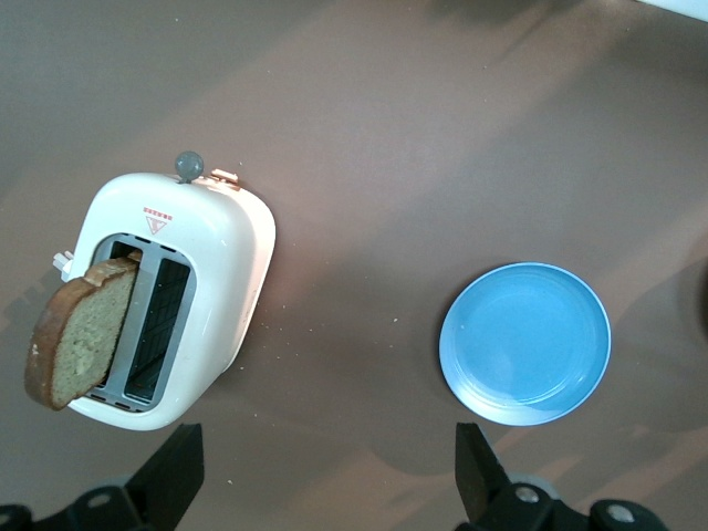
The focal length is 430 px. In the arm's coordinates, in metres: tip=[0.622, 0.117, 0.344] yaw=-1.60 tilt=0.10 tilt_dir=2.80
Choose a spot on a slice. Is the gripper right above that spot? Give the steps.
Slice: at (77, 329)
Where the gripper would land: (358, 269)
Offset right in the image ~ -0.194 m
Offset up in the image ~ -0.003 m
Image right, in the arm's axes = (cos(yaw), sin(yaw)) = (cos(-1.60), sin(-1.60)) = (-0.029, -1.000)
Image up, in the arm's axes = (-sin(yaw), cos(yaw)) = (1.000, -0.029)
Move = offset right * image right + offset up * image up = -0.194 * (-0.029, -1.000) + (-0.003) * (1.000, -0.029) = (0.003, 0.194) m
New position = tip + move = (0.622, 0.117) + (0.003, 0.194) = (0.625, 0.311) m
Length of the move = sqrt(0.003**2 + 0.194**2) = 0.194 m
Lined up (within 0.02 m)? 0.194 >= 0.02, so no
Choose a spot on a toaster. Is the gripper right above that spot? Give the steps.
Toaster: at (202, 232)
Where the gripper would land: (358, 269)
Offset right in the image ~ -0.119 m
Offset up in the image ~ 0.061 m
Image right, in the arm's axes = (cos(yaw), sin(yaw)) = (cos(-1.60), sin(-1.60)) = (-0.029, -1.000)
Image up, in the arm's axes = (-sin(yaw), cos(yaw)) = (1.000, -0.029)
Move = offset right * image right + offset up * image up = -0.119 * (-0.029, -1.000) + 0.061 * (1.000, -0.029) = (0.064, 0.117) m
New position = tip + move = (0.622, 0.117) + (0.064, 0.117) = (0.686, 0.234) m
Length of the move = sqrt(0.064**2 + 0.117**2) = 0.133 m
Lined up (within 0.02 m)? 0.133 >= 0.02, so no
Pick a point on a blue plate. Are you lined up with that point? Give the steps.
Blue plate: at (524, 337)
Where the gripper would land: (358, 269)
Offset right in the image ~ 0.202 m
Offset up in the image ~ -0.086 m
Image right, in the arm's axes = (cos(yaw), sin(yaw)) = (cos(-1.60), sin(-1.60)) = (-0.029, -1.000)
Image up, in the arm's axes = (-sin(yaw), cos(yaw)) = (1.000, -0.029)
Move = offset right * image right + offset up * image up = 0.202 * (-0.029, -1.000) + (-0.086) * (1.000, -0.029) = (-0.092, -0.200) m
New position = tip + move = (0.622, 0.117) + (-0.092, -0.200) = (0.530, -0.083) m
Length of the move = sqrt((-0.092)**2 + (-0.200)**2) = 0.220 m
Lined up (within 0.02 m)? 0.220 >= 0.02, so no
